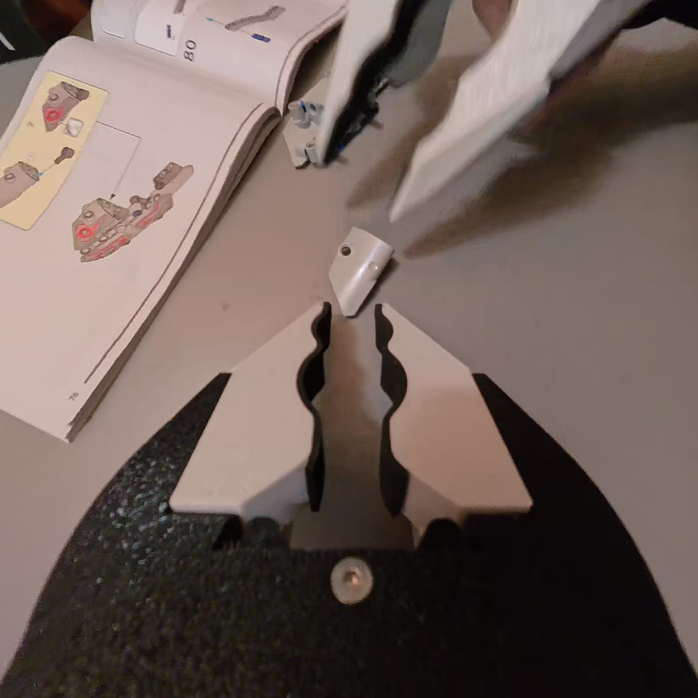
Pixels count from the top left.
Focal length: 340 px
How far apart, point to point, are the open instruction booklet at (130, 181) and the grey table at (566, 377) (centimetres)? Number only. 23.5
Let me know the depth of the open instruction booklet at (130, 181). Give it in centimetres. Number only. 17.7
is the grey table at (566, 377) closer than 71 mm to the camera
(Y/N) N.
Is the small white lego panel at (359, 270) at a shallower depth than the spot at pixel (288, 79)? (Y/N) Y.
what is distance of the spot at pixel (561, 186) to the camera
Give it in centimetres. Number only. 18.6
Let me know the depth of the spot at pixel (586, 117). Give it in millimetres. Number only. 199
